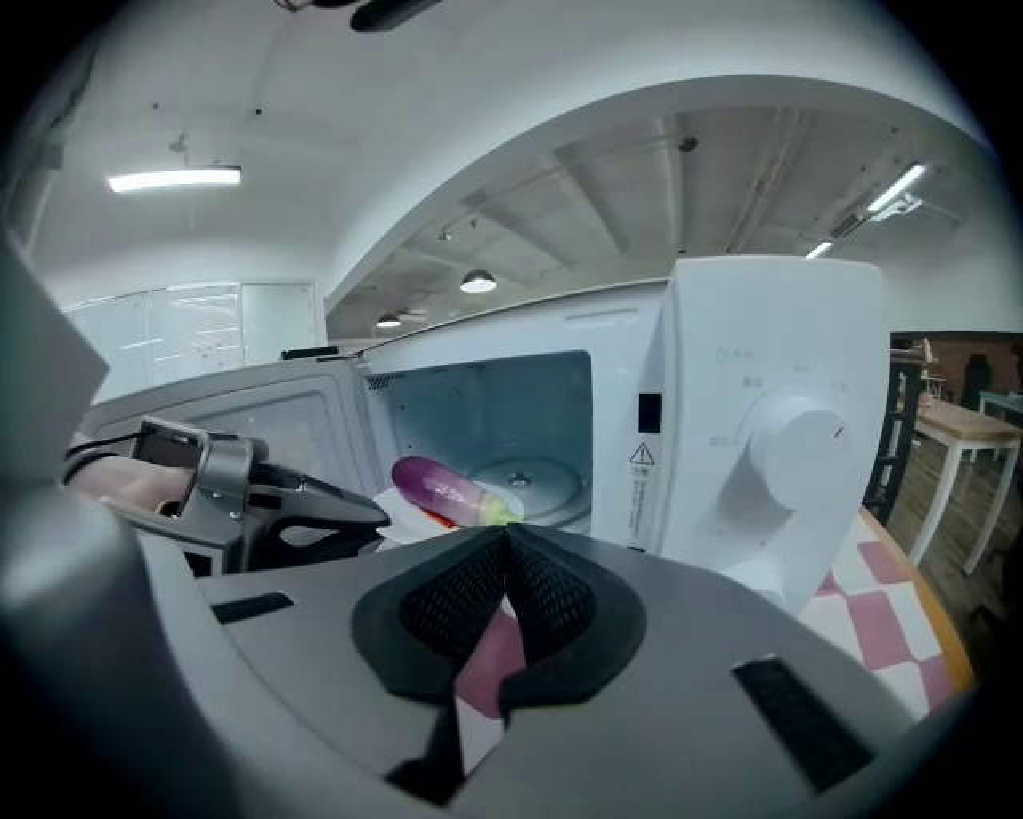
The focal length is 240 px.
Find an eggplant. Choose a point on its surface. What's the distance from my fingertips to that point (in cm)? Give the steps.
Where the fingertips would meet: at (497, 517), depth ≈ 10.7 cm
Eggplant: at (448, 487), depth ≈ 20.4 cm
Forward = object depth − fingertip depth = 20.4 − 10.7 = 9.7 cm
Right of the fingertips ≈ -5.0 cm
Down from the fingertips ≈ 2.1 cm
Straight-line distance = √(forward² + right² + down²) = √(9.7² + (-5.0)² + 2.1²) = 11.1 cm
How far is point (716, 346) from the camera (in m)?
0.07
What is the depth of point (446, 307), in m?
5.52
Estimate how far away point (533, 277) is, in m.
5.18
